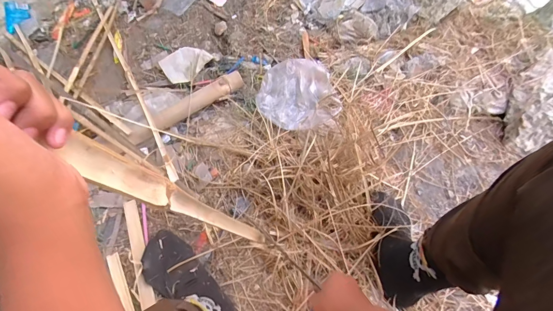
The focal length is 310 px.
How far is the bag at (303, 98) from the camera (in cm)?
78.9
